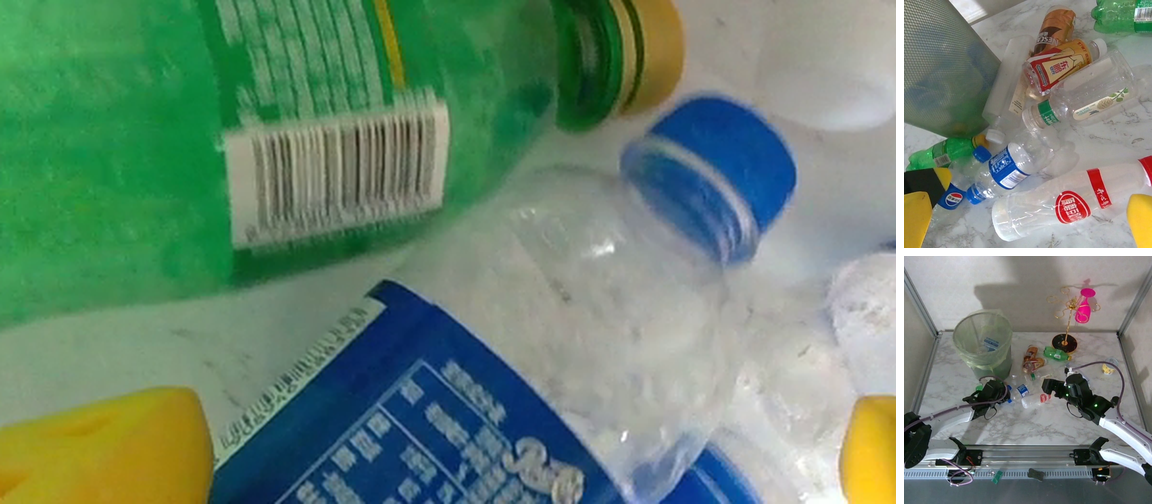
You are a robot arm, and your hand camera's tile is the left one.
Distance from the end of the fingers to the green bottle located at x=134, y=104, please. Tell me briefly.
My estimate: 0.062 m.
